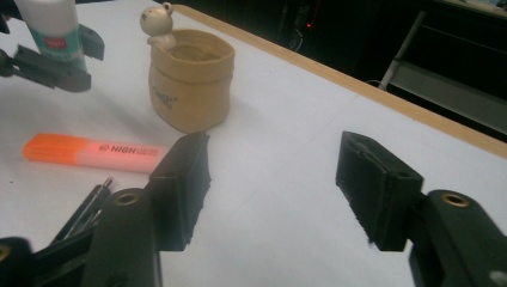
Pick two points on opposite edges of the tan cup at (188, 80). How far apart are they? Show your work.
Physical span ≈ 7.7 cm
Edge pixels: (148, 77), (229, 85)
Span in the image = sqrt((229 - 148)^2 + (85 - 77)^2) = 81 px
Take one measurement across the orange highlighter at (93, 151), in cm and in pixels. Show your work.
Physical span ≈ 2.2 cm
Edge pixels: (92, 166), (94, 140)
Span in the image = sqrt((94 - 92)^2 + (166 - 140)^2) = 26 px
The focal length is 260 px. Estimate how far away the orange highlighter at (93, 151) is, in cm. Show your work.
Distance from the camera = focal length * physical span / span in the image = 260 * 2.2 / 26 = 22.0 cm
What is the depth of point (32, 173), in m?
0.195
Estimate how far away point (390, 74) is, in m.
1.484
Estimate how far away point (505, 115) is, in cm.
132.1
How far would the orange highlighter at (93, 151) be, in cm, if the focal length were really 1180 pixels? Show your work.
Distance from the camera = focal length * physical span / span in the image = 1180 * 2.2 / 26 = 99.8 cm
